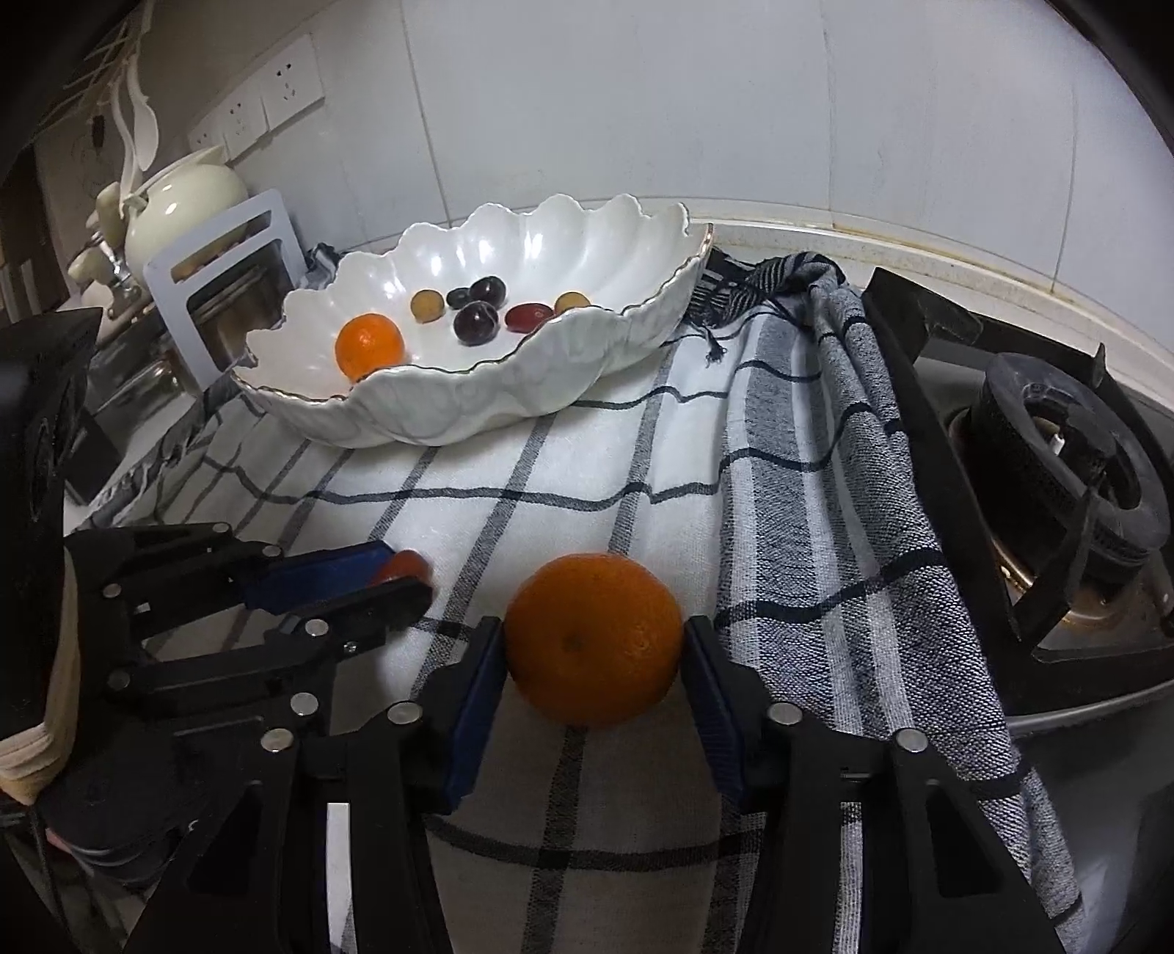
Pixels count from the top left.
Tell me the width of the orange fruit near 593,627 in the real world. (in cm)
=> Around 4.3 centimetres
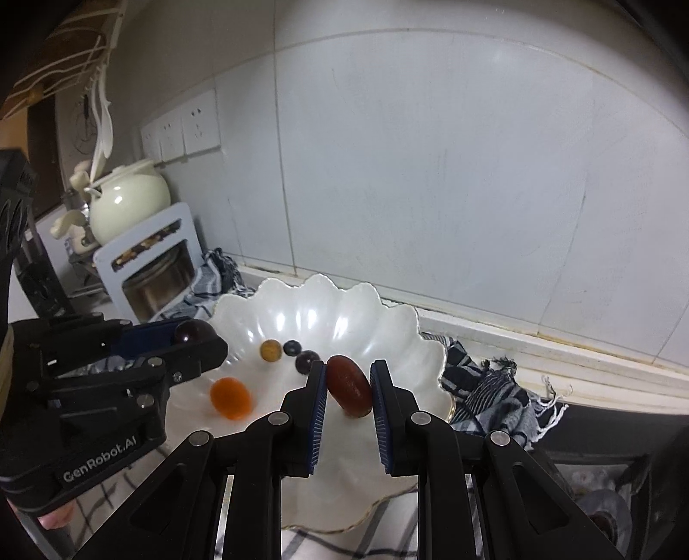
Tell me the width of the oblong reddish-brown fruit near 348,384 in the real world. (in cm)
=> Around 1.7 centimetres
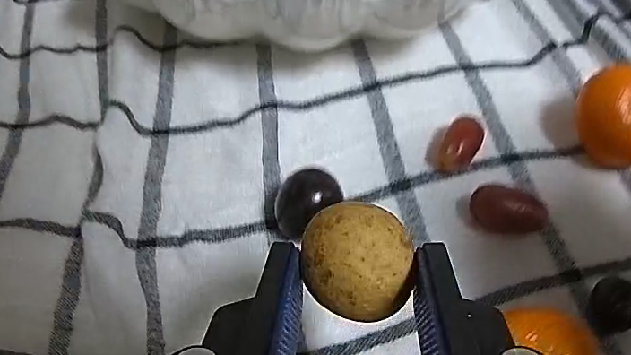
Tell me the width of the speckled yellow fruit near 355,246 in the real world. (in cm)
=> Around 2.4 centimetres
